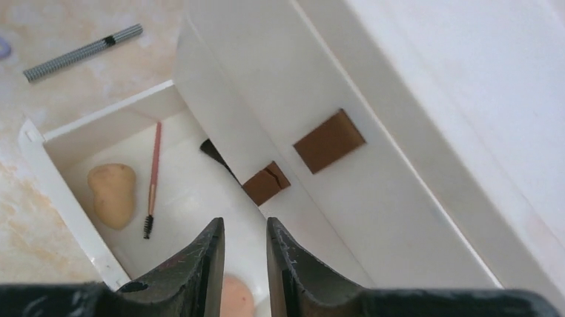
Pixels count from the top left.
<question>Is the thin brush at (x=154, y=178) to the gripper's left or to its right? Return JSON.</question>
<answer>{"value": "left"}</answer>
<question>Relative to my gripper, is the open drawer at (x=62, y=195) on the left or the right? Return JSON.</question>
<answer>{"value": "left"}</answer>
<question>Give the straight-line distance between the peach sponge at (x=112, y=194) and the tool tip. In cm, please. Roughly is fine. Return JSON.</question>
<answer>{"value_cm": 16}</answer>
